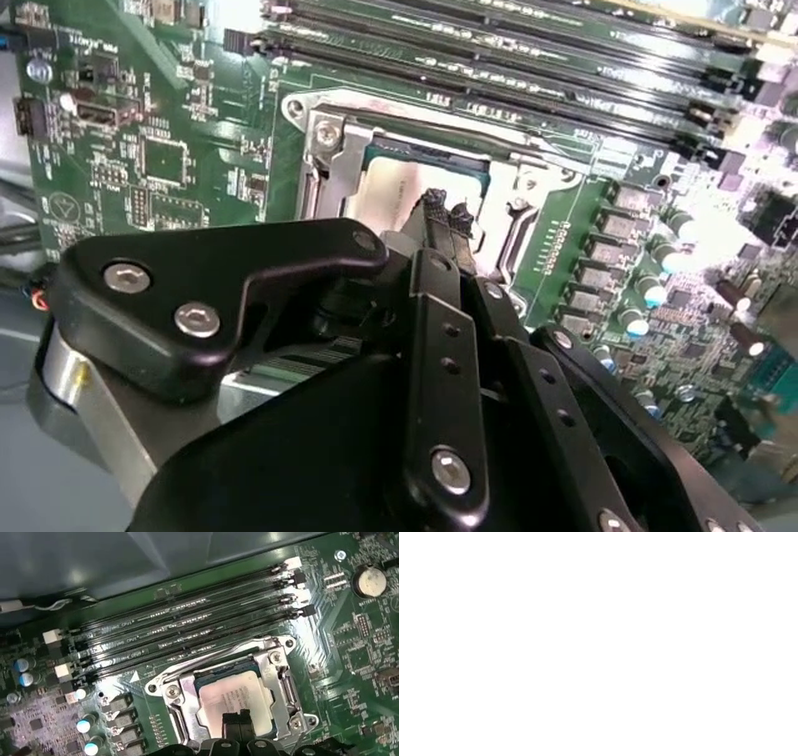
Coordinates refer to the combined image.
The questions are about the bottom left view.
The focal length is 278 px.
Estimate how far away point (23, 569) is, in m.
0.091
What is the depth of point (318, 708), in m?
0.188
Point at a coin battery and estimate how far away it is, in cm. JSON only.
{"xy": [369, 581], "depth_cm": 18.4}
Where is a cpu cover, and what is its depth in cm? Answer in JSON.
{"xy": [182, 692], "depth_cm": 17.5}
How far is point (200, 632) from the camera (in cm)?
17.8
